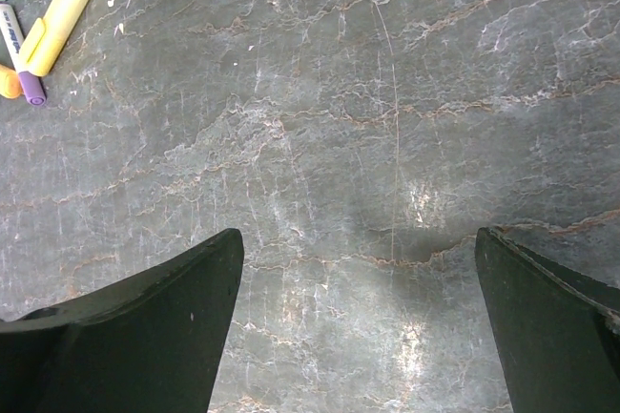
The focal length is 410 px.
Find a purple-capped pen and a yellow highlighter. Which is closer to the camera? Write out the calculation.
Purple-capped pen: at (4, 11), depth ~ 36.4 cm
Yellow highlighter: at (49, 34), depth ~ 31.2 cm
Compare the depths: 31.2 < 36.4
Answer: yellow highlighter
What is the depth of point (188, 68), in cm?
24.5
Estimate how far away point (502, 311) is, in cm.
12.1
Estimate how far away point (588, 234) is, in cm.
13.7
